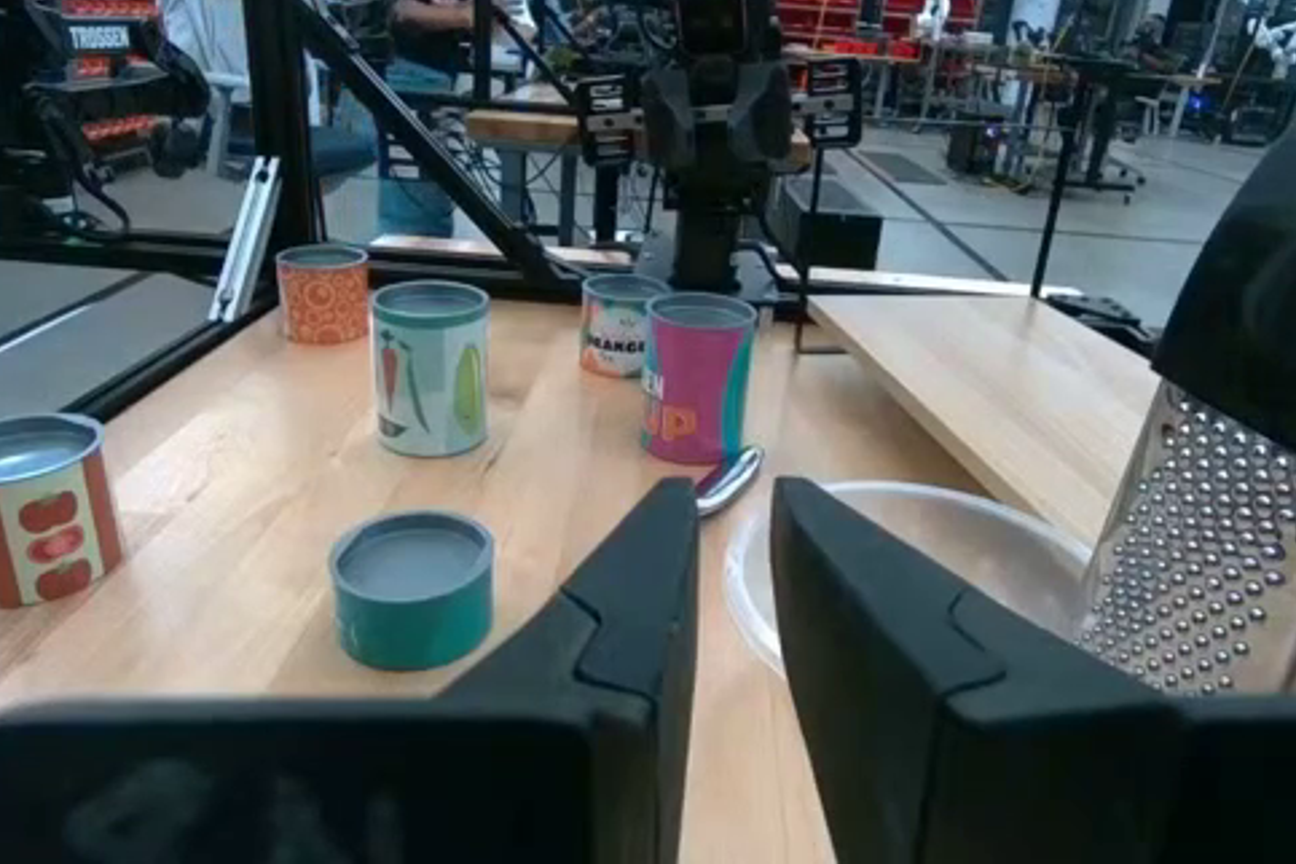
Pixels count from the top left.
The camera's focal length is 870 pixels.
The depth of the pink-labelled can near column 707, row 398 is 486mm.
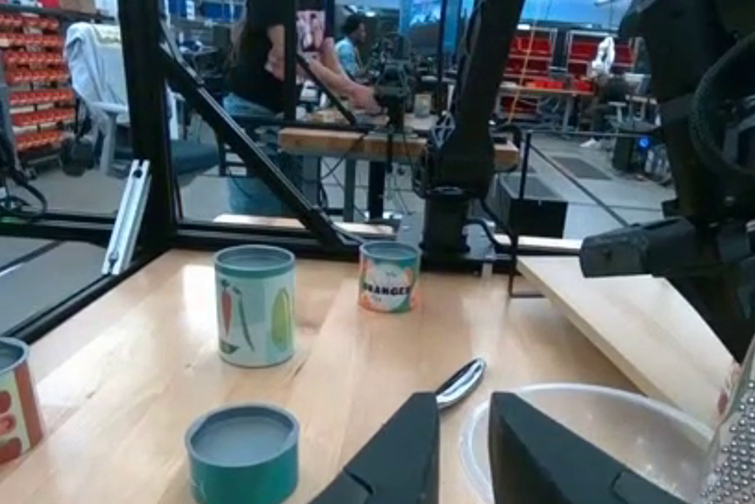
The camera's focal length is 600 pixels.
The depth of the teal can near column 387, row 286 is 604mm.
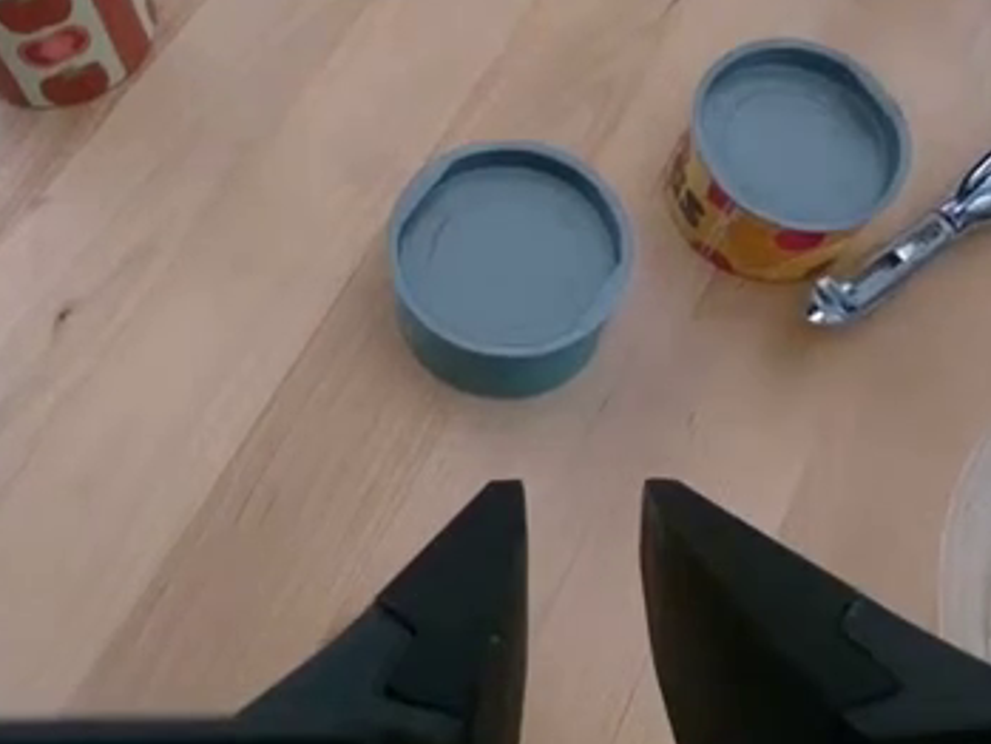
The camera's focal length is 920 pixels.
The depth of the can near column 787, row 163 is 261mm.
